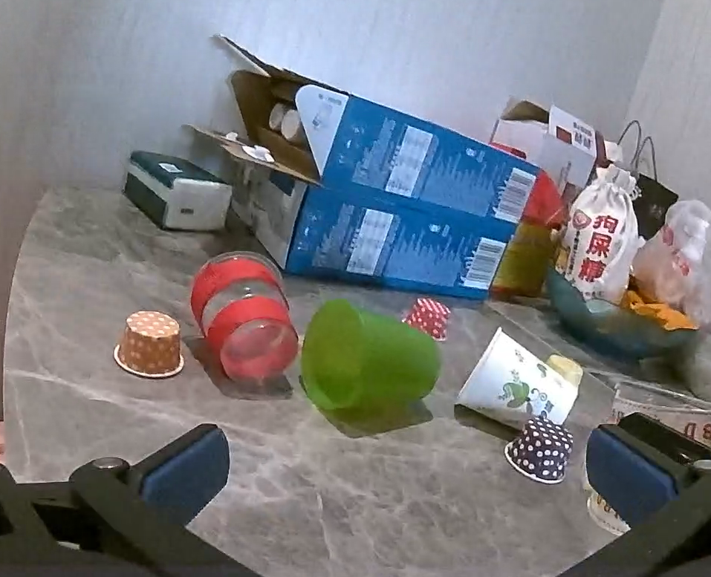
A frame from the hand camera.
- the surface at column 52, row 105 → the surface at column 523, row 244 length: 68 centimetres
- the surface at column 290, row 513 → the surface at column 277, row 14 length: 67 centimetres
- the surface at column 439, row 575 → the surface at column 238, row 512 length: 10 centimetres
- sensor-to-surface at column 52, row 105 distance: 61 centimetres
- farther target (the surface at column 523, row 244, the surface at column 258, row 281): the surface at column 523, row 244
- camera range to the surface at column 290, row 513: 26 centimetres
